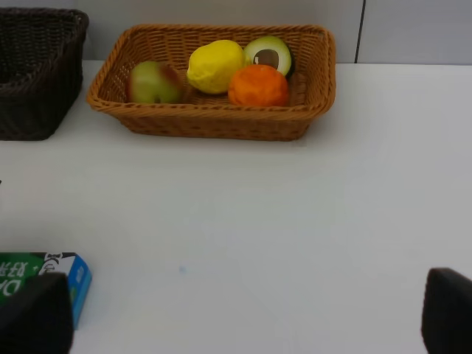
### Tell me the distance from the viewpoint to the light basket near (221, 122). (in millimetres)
525 millimetres

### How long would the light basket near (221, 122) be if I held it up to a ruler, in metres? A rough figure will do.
0.29 metres

